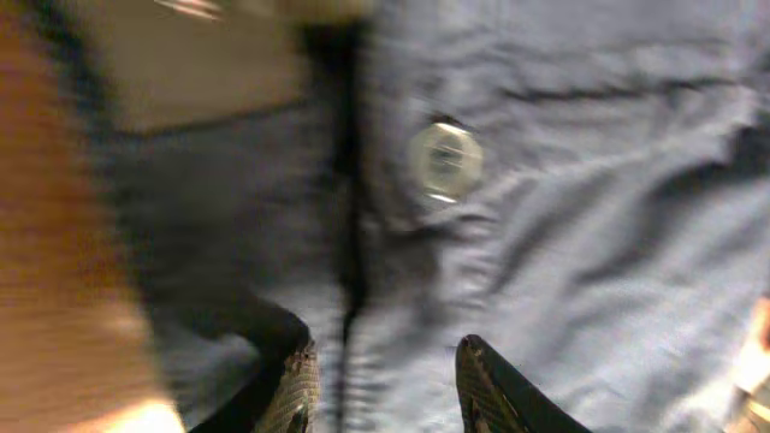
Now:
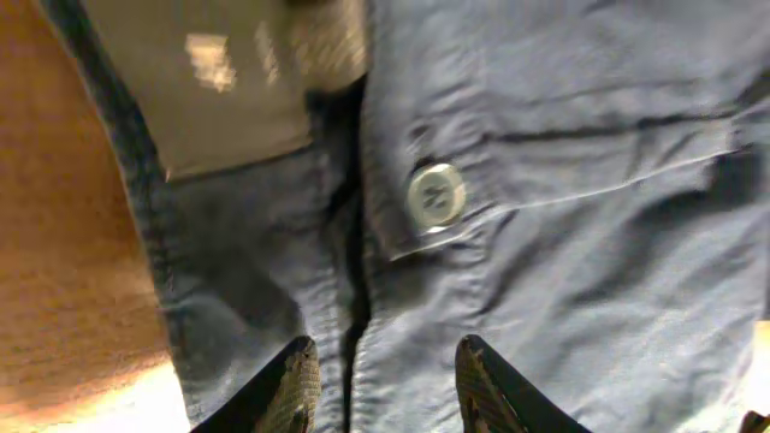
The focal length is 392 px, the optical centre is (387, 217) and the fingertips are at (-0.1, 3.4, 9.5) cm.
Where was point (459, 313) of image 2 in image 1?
[466, 291]
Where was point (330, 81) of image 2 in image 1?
[324, 11]
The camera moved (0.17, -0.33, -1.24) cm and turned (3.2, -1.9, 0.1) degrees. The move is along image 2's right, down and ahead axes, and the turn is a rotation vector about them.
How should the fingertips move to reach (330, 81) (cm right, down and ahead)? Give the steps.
Same point in image 1: (324, 11)
Lens distortion: small
Without the rotation = (324, 11) rotated by (-3.2, 1.9, -0.1) degrees = (338, 39)
Disparity in y = 39 - 81 = -42 px
Pixels from centre = 39 - 217 = -178 px
Depth = (focal length × move down - pixels from centre × move ahead) / disparity = (392 × (-0.33) - (-178) × (-1.24)) / (-42) = (-129.36 - 220.72) / (-42) = -350.08 / (-42) = 8.3 cm
Right of the camera = (x - centre x) × depth / focal length = (330 - 387) × 8.3 / 392 = -1.2 cm
Down from the camera = (y - centre y) × depth / focal length = (81 - 217) × 8.3 / 392 = -2.9 cm
From the fingertips = (right, down, depth) - fingertips = (-1.2, -2.9, 8.3) - (-0.1, 3.4, 9.5) = (-1.1, -6.3, -1.2) cm
If I closed now, would that point be between the fingertips? no
